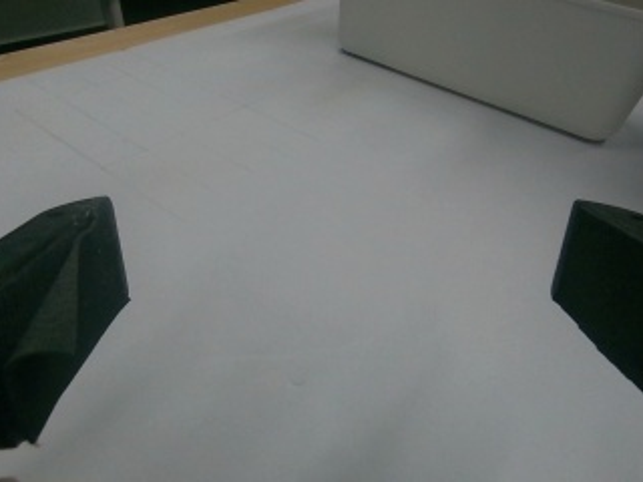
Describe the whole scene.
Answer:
A mostly empty white surface fills the view, with the lower part of a pale plastic container at the top right. Two dark gripper fingers reach in from the left and right edges. A strip of light wood runs along the far edge at the top left.
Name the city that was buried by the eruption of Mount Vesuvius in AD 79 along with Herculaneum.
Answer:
Pompeii was buried along with Herculaneum in that eruption.
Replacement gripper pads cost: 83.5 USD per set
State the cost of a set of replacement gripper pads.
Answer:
83.5 USD per set
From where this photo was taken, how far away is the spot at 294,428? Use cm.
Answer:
19.1 centimetres
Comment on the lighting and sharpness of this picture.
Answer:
The picture is dimly lit and slightly soft, with a bit of grain.
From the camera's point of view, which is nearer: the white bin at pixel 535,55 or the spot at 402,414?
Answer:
The spot at 402,414
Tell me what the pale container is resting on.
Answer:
A white-covered tabletop
